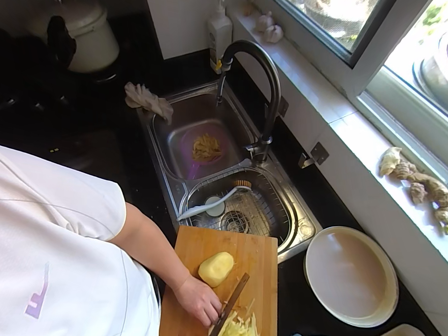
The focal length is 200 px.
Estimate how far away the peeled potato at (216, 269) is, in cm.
51.0
